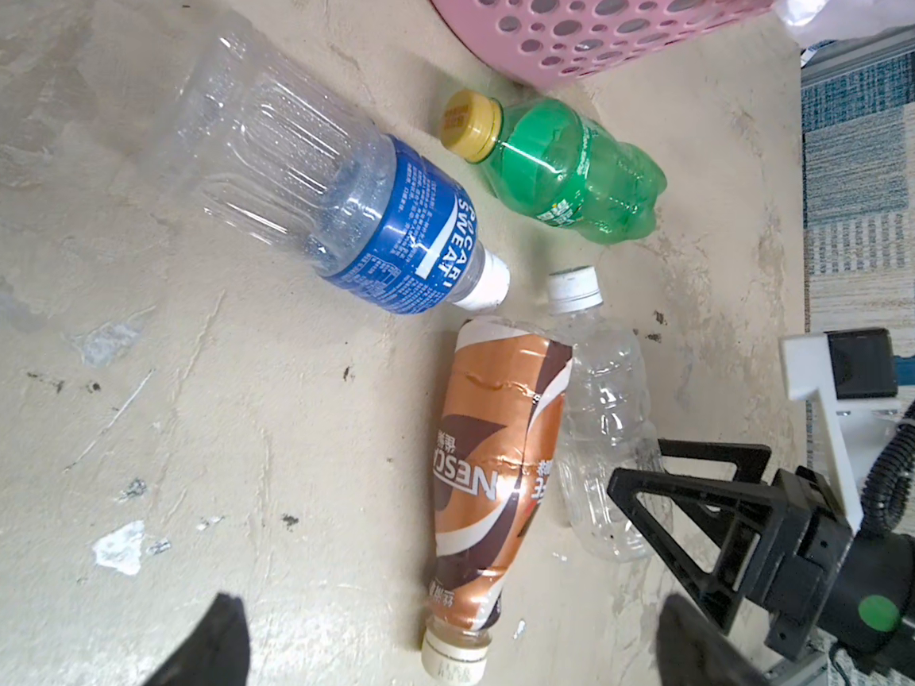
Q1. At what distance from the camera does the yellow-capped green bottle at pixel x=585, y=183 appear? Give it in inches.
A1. About 11.4 in.

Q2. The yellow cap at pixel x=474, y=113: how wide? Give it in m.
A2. It's about 0.030 m across.

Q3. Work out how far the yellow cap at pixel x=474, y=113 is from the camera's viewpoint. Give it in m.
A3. I'd estimate 0.259 m.

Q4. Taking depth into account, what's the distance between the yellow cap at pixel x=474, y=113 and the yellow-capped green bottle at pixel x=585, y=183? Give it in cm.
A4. Best guess: 7.3 cm.

